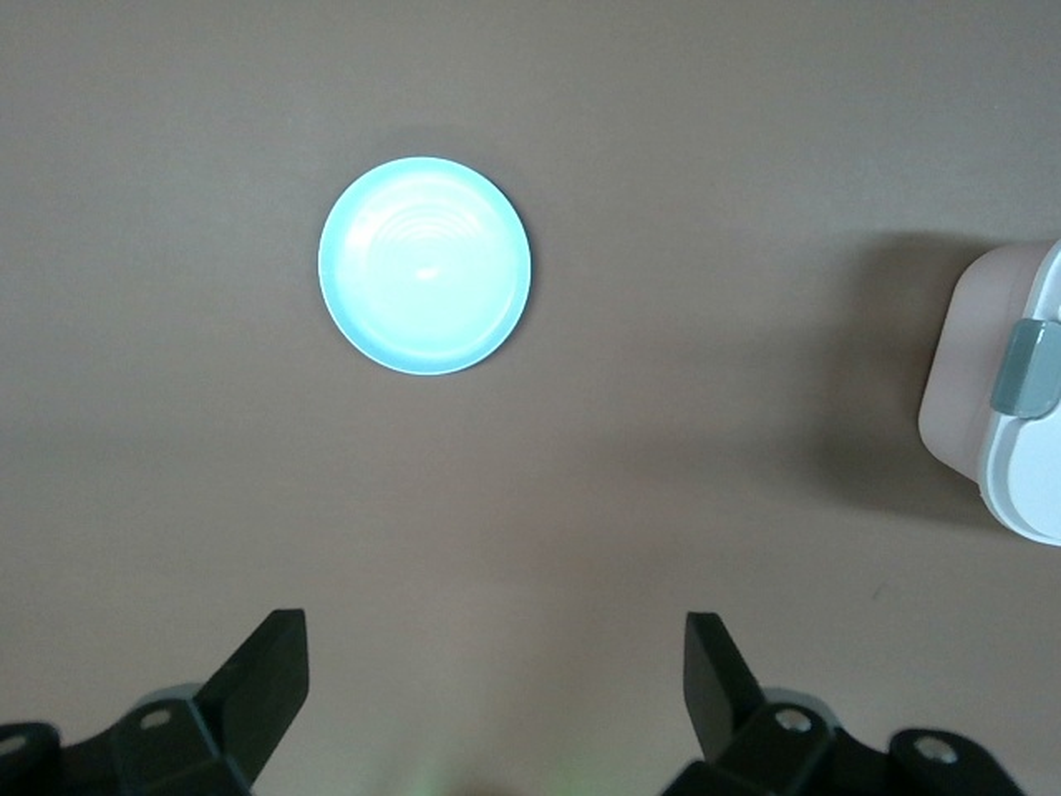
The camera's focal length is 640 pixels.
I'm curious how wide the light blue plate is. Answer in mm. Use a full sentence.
In reality, the light blue plate is 184 mm wide.

